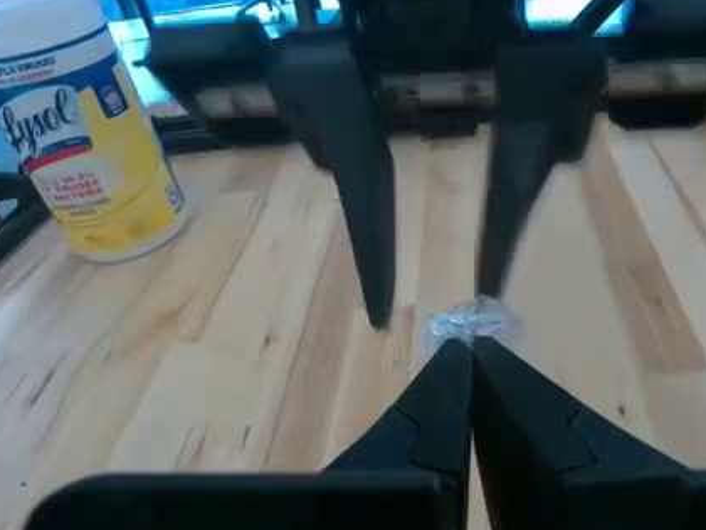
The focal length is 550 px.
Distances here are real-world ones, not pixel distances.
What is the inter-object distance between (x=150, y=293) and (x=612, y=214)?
0.381 metres

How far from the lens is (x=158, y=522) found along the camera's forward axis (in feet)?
0.122

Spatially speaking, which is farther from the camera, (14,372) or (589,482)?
(14,372)

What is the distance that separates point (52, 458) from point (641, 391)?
34.8cm

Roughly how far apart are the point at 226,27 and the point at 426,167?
0.388 m

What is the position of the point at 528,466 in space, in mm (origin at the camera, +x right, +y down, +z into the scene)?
(22, 25, 66)

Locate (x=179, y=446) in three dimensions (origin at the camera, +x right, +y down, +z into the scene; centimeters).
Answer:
(-10.0, 10.6, 33.4)

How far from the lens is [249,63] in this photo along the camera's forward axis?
17.8cm

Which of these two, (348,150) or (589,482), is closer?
(589,482)

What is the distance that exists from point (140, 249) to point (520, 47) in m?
0.437

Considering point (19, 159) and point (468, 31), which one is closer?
point (468, 31)

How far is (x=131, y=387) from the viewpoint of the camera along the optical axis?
383 mm

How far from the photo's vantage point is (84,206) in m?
0.481

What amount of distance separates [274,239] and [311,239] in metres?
0.035

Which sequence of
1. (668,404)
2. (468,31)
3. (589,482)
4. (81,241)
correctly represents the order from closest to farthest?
(589,482) → (468,31) → (668,404) → (81,241)

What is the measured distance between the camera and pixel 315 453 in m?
0.308

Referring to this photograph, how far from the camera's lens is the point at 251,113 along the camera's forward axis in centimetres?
20.1

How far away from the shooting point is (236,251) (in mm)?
489

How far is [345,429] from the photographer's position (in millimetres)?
316

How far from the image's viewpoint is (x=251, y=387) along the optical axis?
35.8 centimetres

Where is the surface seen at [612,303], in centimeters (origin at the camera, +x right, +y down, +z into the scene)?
(17.3, 2.6, 34.3)

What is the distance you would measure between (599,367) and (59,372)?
1.199 feet

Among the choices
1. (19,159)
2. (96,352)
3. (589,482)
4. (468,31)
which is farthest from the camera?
(19,159)
